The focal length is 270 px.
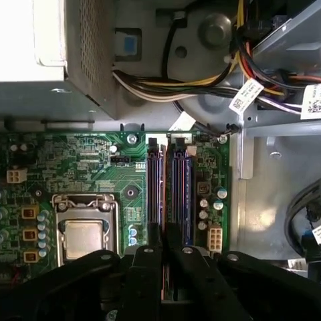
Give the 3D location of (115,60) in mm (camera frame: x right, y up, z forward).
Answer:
(-37, 81, 212)

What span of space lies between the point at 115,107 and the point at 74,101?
0.336ft

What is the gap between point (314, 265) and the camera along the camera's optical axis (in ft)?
0.690

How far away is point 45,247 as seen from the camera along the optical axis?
0.682ft

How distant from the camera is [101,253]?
11.3cm

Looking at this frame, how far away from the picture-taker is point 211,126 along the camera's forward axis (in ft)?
0.736

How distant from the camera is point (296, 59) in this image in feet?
0.608

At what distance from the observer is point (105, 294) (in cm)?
10.5

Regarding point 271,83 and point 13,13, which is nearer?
point 13,13

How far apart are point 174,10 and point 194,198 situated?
0.152 meters

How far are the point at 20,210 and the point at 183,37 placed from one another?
0.195m

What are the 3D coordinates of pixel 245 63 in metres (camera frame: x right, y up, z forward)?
(0.056, 0.064, 0.178)

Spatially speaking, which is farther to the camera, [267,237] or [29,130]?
[267,237]

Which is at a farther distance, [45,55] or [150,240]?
[150,240]

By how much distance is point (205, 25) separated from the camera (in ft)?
0.717

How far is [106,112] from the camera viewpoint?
15.4cm

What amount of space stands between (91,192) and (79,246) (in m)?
0.045
